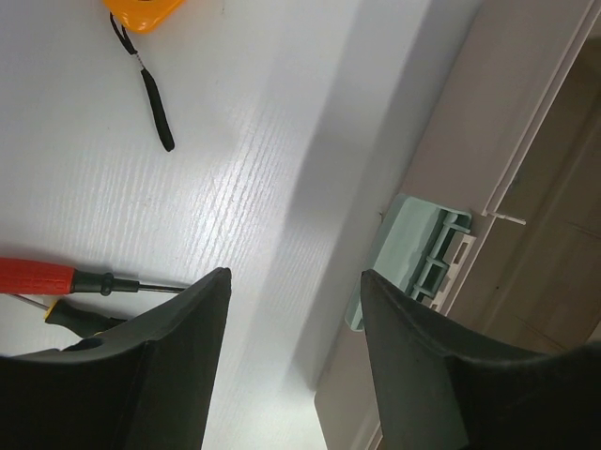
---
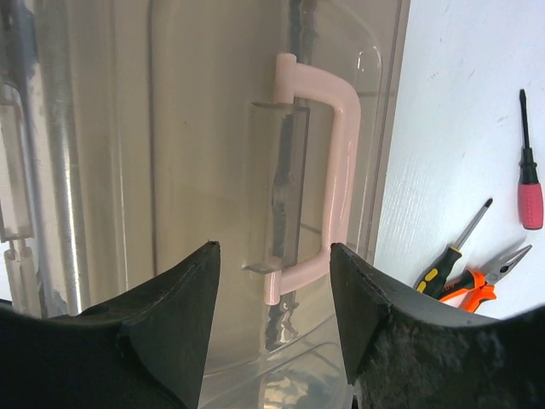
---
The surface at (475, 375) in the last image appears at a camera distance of 0.05 m.
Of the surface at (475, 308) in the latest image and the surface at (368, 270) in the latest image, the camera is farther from the surface at (475, 308) in the latest image.
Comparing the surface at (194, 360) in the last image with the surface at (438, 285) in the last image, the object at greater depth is the surface at (438, 285) in the last image.
